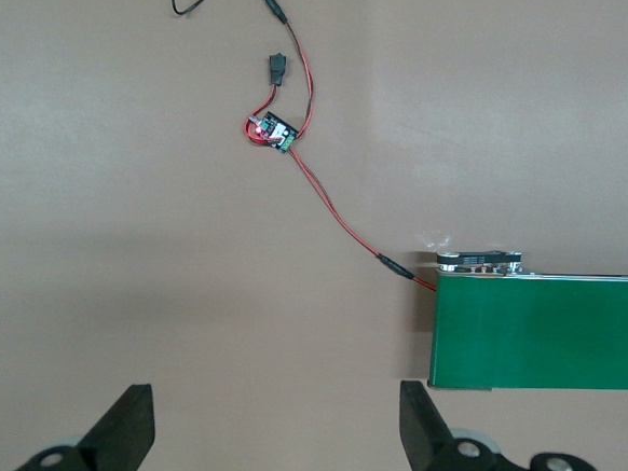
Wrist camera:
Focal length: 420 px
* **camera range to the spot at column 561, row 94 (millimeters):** 570
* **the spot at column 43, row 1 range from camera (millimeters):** 520
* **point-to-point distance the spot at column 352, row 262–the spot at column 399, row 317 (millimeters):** 107
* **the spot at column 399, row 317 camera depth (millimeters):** 602
